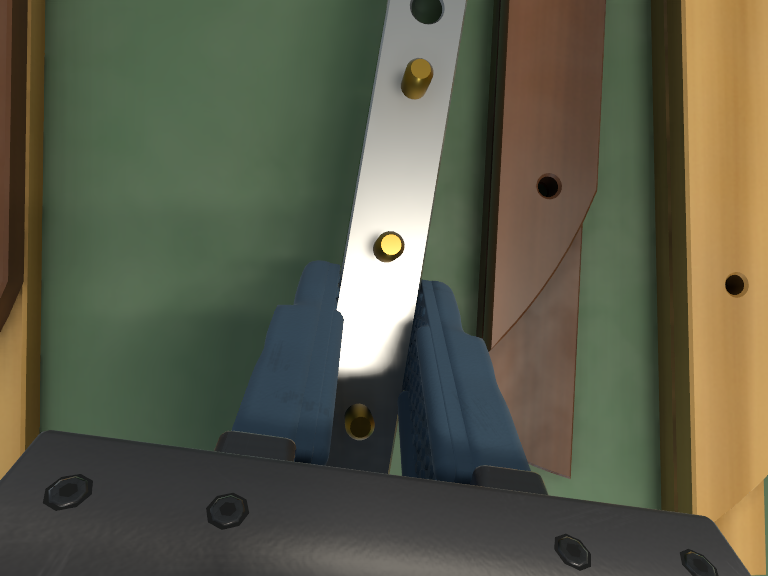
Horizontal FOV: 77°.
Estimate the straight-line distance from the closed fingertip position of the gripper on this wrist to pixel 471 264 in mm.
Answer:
95

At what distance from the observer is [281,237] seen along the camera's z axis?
0.745 feet

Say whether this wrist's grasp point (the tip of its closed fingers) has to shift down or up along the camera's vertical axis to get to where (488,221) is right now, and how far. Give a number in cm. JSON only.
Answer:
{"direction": "up", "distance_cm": 3.8}

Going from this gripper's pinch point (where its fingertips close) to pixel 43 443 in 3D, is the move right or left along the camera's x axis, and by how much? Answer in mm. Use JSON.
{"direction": "left", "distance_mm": 38}

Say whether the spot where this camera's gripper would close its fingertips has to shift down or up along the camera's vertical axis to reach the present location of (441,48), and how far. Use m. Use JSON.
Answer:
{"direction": "up", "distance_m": 0.080}

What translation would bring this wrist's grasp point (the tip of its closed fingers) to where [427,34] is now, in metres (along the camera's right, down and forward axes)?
(0.017, -0.084, -0.007)

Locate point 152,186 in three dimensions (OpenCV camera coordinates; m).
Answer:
(-0.107, -0.047, 0.223)

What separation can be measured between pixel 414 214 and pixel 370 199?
0.014 m

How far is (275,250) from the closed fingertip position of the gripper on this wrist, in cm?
9.1

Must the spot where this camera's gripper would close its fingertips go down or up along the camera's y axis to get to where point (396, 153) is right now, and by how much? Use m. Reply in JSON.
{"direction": "up", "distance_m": 0.047}

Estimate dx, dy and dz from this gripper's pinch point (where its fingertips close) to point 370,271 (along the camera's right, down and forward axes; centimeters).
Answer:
(0.0, -1.2, -1.2)

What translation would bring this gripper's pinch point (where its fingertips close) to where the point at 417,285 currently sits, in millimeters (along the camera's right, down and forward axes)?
(14, -8, -10)

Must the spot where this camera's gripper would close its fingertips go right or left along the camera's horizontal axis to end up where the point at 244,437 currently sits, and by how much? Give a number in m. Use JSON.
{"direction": "left", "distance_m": 0.019}

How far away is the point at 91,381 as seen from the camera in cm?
21.9

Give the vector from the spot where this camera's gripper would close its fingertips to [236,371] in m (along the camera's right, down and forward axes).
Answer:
(-0.065, 0.032, 0.071)

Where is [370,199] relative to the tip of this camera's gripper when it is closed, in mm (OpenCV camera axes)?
(0, -33, -11)

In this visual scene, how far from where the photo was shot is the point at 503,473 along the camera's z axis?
8.2cm

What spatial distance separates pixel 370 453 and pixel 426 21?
0.140 meters

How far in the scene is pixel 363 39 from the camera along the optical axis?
0.232 meters
